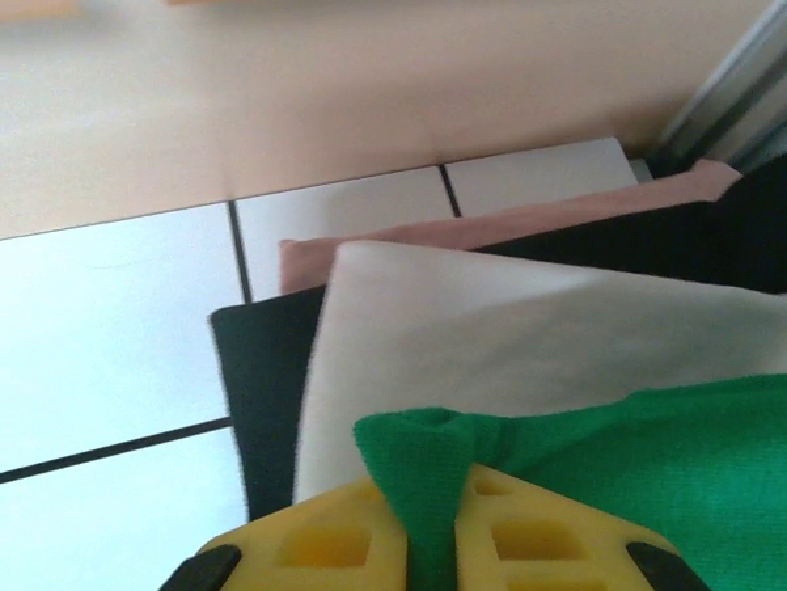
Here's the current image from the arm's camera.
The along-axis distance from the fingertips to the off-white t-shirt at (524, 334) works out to five centimetres.
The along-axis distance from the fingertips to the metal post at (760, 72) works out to seventeen centimetres.
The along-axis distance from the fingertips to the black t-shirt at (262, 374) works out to six centimetres.
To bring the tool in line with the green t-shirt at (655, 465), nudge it right.
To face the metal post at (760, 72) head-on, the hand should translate fourteen centimetres right and six centimetres up.
